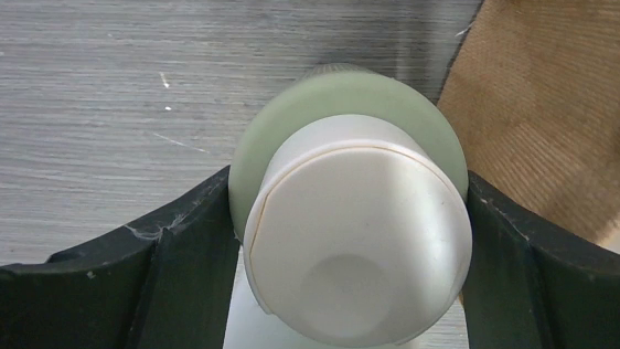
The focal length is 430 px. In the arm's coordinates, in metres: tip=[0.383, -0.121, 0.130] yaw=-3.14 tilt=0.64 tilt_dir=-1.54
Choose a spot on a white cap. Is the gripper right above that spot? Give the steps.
White cap: pixel (351, 232)
Spot straight below the gripper: (346, 178)
Error right in the picture ≈ 0.002 m
Error up in the picture ≈ 0.006 m (as if seen from straight overhead; perspective puts the point's pixel below the landing spot)
Picture right, in the arm's axes = (cos(yaw), sin(yaw)) = (cos(-3.14), sin(-3.14)) = (-1.000, -0.002)
Picture up, in the arm's axes = (-sin(yaw), cos(yaw)) = (0.002, -1.000)
Move = error right × picture right + error up × picture up = 0.002 × (-1.000, -0.002) + 0.006 × (0.002, -1.000) = (-0.002, -0.006) m
Goal = tip + move = (0.383, -0.121) + (-0.002, -0.006) = (0.381, -0.127) m
Distance to move = √((-0.002)² + (-0.006)²) = 0.006 m
Lined up (within 0.02 m)? 0.006 < 0.02, so yes
